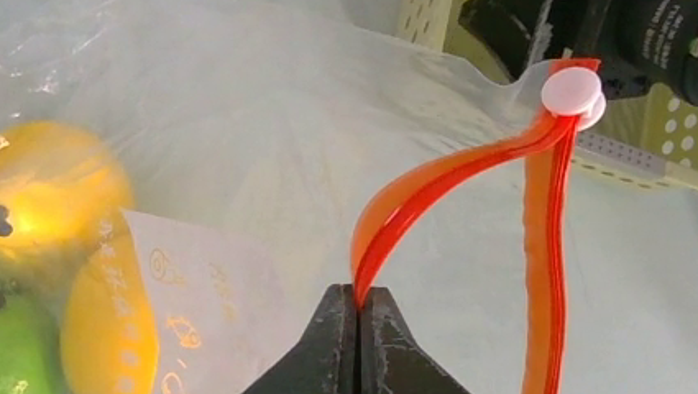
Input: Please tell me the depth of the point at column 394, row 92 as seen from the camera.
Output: about 0.404 m
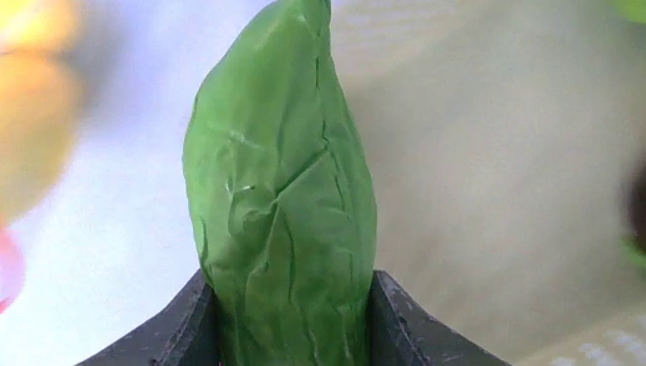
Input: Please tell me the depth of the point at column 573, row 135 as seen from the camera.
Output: about 0.300 m
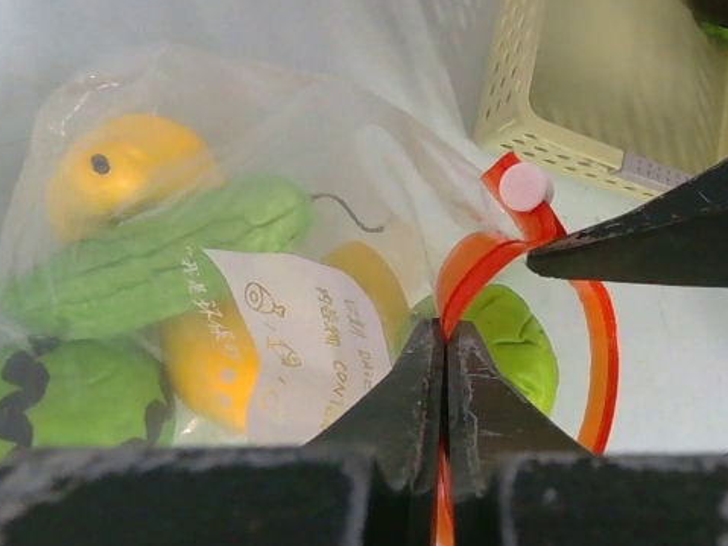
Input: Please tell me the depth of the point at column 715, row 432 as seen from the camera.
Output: about 0.429 m
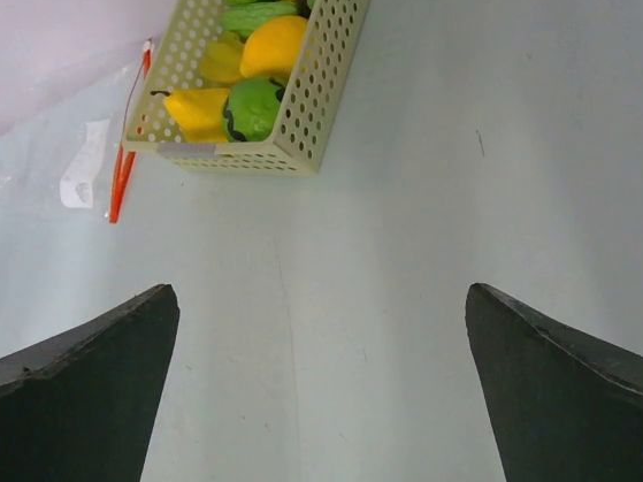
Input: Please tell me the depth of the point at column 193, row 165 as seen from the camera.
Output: about 0.550 m
